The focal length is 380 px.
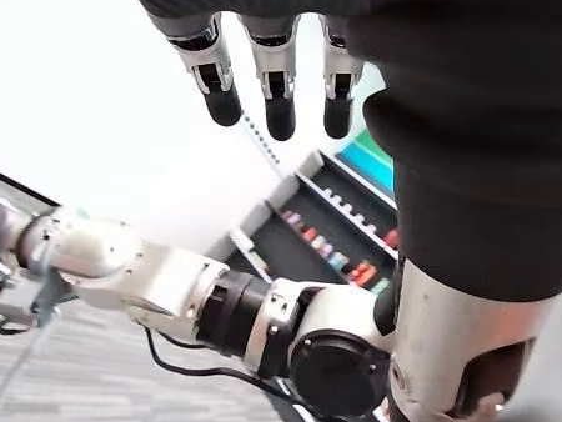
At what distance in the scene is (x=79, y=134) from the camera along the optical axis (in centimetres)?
165.4

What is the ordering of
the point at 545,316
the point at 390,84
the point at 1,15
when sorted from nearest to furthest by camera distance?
the point at 390,84 → the point at 545,316 → the point at 1,15

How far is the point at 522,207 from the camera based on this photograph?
84 millimetres

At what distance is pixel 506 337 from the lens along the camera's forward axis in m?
0.118

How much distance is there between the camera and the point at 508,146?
0.245ft

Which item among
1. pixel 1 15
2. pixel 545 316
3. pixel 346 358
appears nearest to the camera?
pixel 545 316

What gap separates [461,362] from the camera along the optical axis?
130mm

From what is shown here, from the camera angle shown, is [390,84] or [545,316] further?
[545,316]

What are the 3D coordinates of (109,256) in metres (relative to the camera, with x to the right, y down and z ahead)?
(-0.142, 0.039, 0.331)

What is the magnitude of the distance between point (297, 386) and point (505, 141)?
253mm

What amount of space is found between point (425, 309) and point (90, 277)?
292 mm

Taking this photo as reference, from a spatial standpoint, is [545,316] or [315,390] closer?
[545,316]

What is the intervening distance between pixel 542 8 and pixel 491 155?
0.107ft

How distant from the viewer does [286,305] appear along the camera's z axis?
1.007 ft

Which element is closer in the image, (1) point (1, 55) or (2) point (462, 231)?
(2) point (462, 231)

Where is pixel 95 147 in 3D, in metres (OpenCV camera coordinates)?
(-0.786, -0.267, 1.731)

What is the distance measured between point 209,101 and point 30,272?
0.259 m

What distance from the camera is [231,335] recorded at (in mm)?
306

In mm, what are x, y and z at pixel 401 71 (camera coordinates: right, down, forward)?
(22, -25, 67)

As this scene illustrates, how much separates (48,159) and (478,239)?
73.18 inches

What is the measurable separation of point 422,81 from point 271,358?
0.273 metres

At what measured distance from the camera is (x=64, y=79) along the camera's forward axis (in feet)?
4.917

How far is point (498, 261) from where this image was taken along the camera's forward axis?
3.90 inches
